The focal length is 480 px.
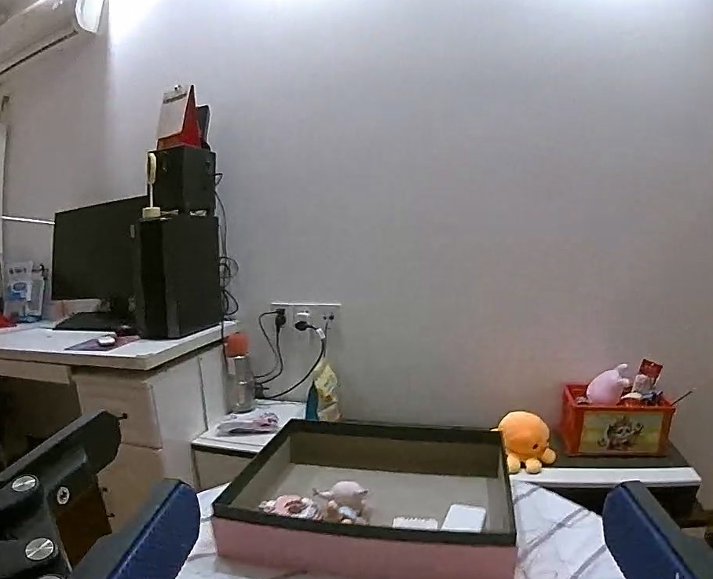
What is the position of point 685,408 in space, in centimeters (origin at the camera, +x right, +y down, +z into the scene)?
(110.1, 37.1, 131.5)

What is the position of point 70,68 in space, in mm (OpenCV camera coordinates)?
(-1363, -1081, 1835)

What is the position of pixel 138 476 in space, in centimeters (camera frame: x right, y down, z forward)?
(-63.5, 51.1, 121.0)

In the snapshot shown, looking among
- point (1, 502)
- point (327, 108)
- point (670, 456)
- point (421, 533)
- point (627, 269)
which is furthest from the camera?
point (327, 108)

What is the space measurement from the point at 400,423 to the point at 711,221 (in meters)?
1.250

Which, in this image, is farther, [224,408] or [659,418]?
[224,408]

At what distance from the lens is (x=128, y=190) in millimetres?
1768

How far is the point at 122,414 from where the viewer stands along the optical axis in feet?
3.904

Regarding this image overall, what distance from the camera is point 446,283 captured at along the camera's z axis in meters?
1.487

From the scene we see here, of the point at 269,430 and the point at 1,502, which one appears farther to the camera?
the point at 269,430

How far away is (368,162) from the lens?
1.514m

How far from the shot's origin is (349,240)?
1551mm

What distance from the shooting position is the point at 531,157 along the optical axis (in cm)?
139.0

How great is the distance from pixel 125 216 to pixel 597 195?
1573 millimetres

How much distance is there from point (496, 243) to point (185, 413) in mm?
1059

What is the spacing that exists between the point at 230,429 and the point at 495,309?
88.3 cm

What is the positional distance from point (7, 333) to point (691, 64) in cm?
270.8

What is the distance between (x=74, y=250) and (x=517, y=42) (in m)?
1.740

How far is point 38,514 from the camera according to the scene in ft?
0.300

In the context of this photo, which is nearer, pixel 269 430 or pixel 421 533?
pixel 421 533

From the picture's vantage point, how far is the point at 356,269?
155.5 centimetres

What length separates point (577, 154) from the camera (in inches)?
53.23

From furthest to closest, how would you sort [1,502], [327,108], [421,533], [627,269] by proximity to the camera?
[327,108], [627,269], [421,533], [1,502]
